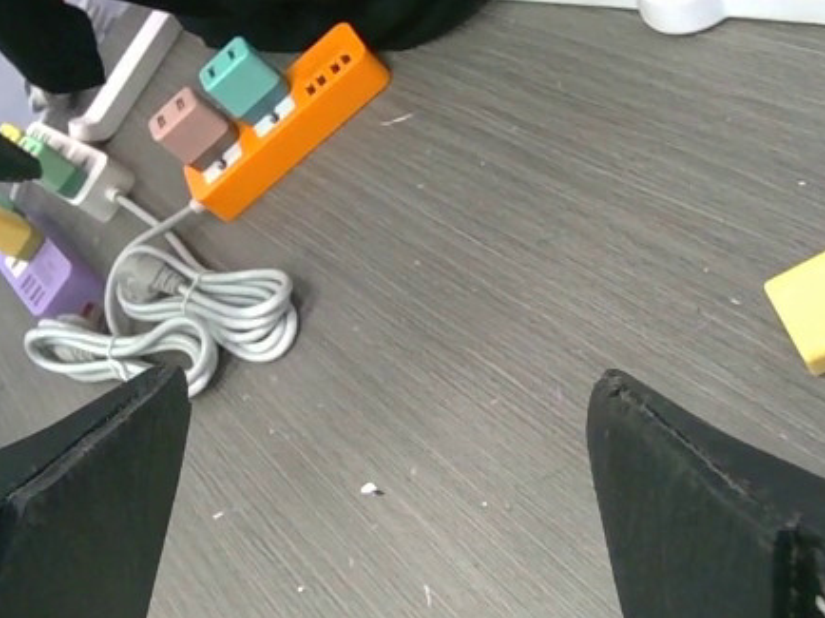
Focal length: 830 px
axial distance tip to the teal plug at (244, 84): 37 cm
the orange power strip at (339, 75) distance to camera: 55 cm
side offset the teal plug at (244, 84): 10 cm left
the orange power strip at (339, 75) lateral side: left
